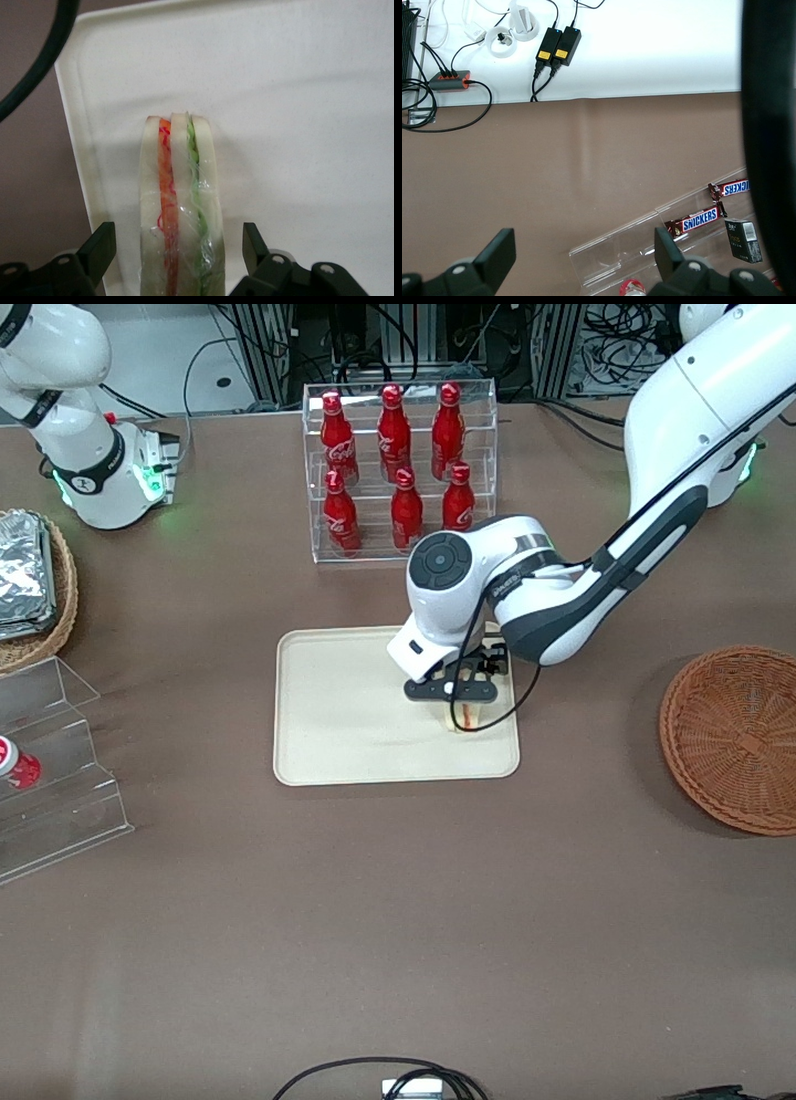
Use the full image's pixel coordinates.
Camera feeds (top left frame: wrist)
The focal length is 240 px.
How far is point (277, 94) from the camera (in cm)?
17.5
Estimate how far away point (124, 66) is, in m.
0.181
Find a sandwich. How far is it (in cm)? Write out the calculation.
Pixel: (179, 204)
Edges: (139, 204), (219, 203)
Span in pixels = √((219 − 139)² + (204 − 203)²) = 80 px
Actual span ≈ 4.8 cm
Distance from the camera = focal length × actual span / span in pixels = 240 × 4.8 / 80 = 14.4 cm
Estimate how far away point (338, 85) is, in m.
0.170
